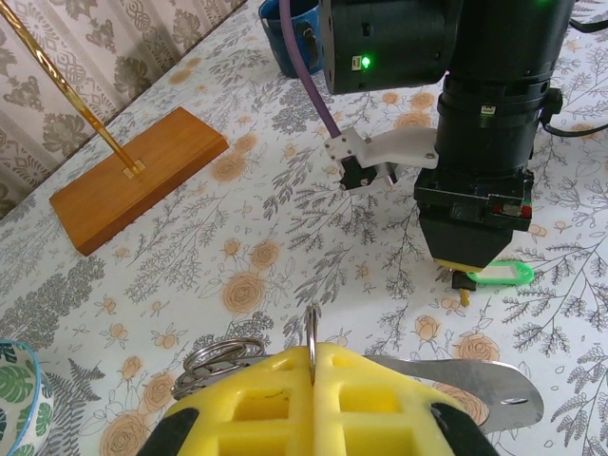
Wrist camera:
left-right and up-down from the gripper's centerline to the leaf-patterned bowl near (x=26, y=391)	0.248 meters to the left / 0.197 meters down
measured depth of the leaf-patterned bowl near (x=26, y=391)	0.321 meters
